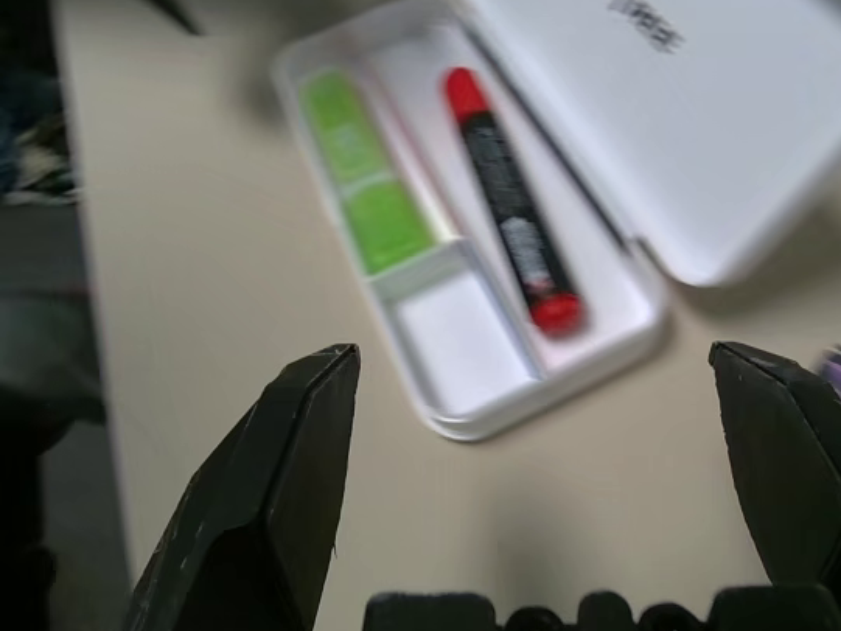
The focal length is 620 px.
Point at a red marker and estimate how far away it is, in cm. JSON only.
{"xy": [547, 288], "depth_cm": 19.3}
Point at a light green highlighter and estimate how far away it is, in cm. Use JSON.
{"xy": [392, 233], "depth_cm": 21.3}
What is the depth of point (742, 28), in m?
0.164
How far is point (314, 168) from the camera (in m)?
0.251
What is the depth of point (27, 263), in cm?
123.5
